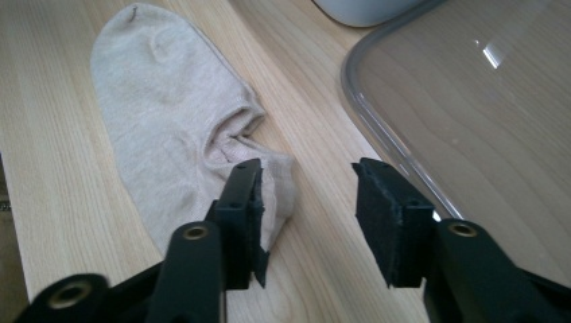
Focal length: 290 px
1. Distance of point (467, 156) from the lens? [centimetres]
Roughly 14.9 cm.
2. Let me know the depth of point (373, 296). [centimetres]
Looks like 13.4 cm.
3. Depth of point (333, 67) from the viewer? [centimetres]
Its depth is about 17.6 cm.
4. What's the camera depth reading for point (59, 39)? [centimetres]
About 21.1 cm from the camera.
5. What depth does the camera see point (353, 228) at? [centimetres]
Close to 14.5 cm.
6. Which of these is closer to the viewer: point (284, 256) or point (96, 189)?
Point (284, 256) is nearer.
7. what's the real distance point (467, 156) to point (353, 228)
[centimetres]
I get 6.9 cm.
